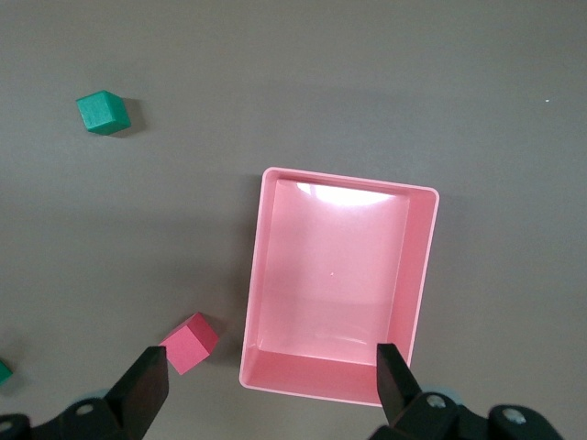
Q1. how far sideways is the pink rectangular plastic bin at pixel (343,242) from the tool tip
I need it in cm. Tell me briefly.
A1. I'd say 9.3 cm to the right.

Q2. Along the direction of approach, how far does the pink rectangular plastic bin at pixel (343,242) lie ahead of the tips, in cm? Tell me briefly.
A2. Estimated 41.7 cm.

